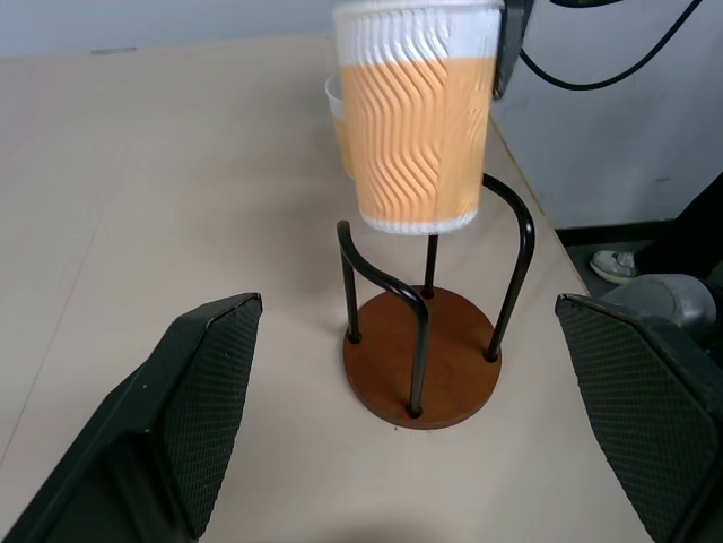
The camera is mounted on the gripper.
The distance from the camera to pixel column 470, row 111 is 17.6 cm.
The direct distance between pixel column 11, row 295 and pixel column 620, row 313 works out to 41.7 cm.
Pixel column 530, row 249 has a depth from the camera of 21.9 cm.
